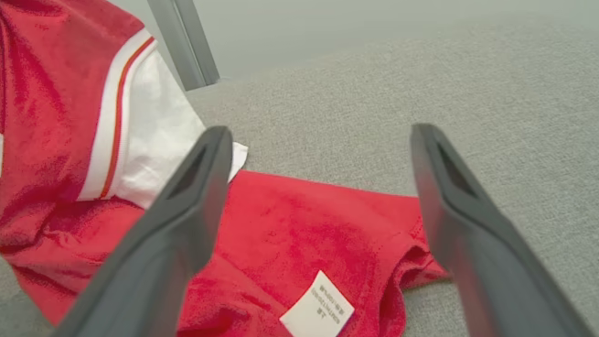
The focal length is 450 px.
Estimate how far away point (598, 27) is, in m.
0.88
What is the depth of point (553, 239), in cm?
24.4
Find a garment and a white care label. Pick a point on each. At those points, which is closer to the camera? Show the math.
Garment: at (63, 116), depth: about 25.1 cm
White care label: at (319, 313), depth: about 22.4 cm
Comparison: 22.4 < 25.1
Answer: white care label
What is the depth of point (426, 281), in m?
0.24
